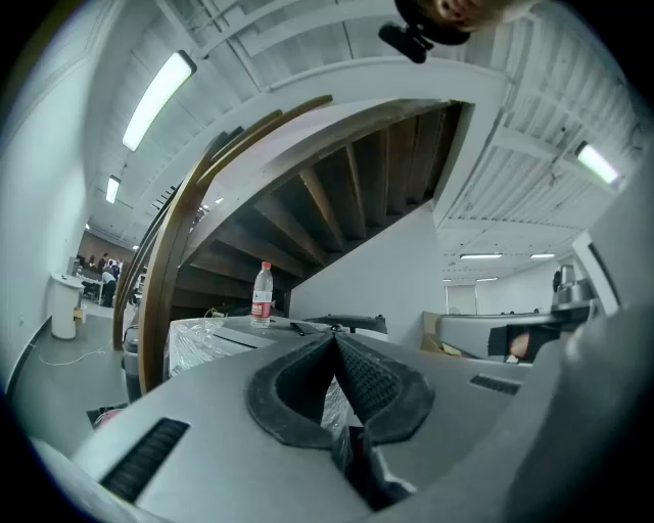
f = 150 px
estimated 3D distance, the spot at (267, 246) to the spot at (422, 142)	1390mm
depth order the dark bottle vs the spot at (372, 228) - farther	dark bottle not found
